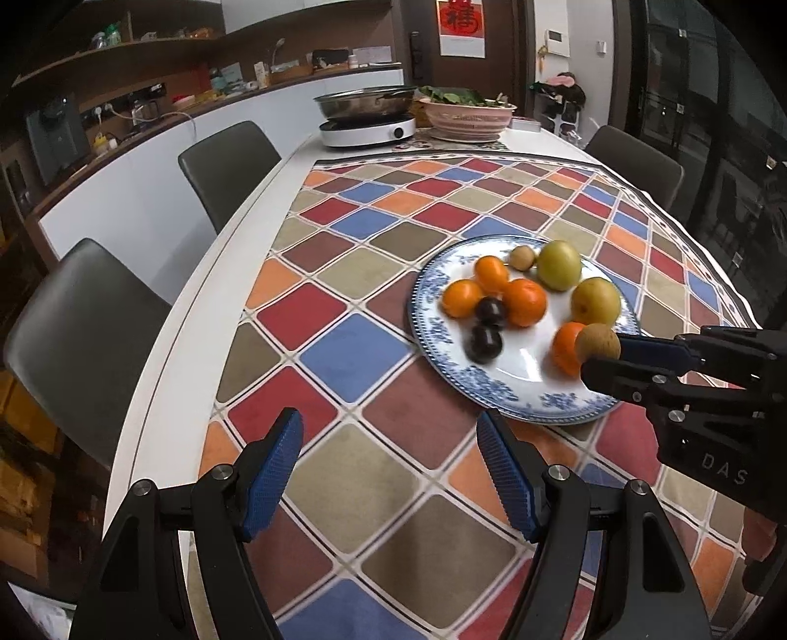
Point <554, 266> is 0.032 m above the table.
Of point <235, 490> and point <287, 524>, point <287, 524> is lower.
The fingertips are 0.068 m off the table.
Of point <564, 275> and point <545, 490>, point <564, 275> is lower.
